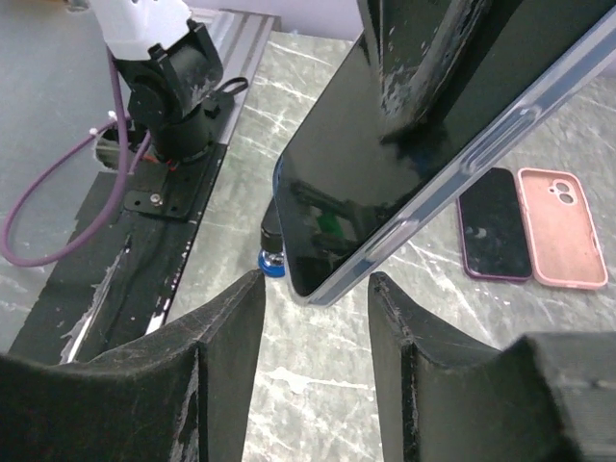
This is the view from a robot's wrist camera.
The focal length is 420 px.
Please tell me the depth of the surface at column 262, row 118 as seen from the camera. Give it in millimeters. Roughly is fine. Close to 538 mm.
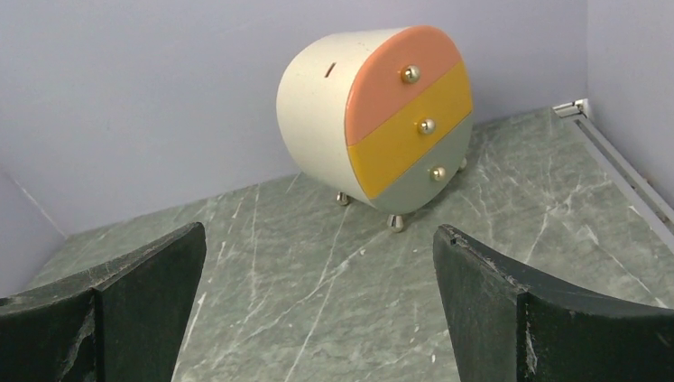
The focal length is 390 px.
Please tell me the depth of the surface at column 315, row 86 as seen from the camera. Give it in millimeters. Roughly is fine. Close to 491 mm.
